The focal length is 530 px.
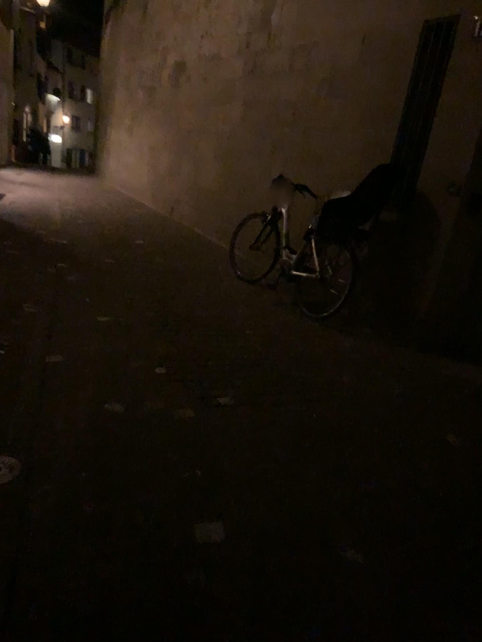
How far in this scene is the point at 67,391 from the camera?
2.81 metres

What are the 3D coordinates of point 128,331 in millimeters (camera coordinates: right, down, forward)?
(-780, 119, 3719)

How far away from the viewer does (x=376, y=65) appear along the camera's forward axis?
14.5 ft

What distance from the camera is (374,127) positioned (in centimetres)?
455

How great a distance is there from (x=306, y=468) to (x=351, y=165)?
3.23 m

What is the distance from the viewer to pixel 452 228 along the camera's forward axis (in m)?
3.78

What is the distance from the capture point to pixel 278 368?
3.40m

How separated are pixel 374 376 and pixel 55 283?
2753 millimetres

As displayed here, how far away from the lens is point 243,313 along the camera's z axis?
14.2ft

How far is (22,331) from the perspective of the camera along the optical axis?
11.5ft

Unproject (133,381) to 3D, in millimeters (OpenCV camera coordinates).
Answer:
(-605, 380, 3018)

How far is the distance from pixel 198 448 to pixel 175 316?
181 cm

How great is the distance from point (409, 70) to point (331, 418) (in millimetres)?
2977

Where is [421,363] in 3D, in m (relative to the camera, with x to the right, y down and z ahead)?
(1.28, 0.35, 3.75)

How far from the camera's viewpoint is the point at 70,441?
2.38 metres

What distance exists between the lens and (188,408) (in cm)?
280
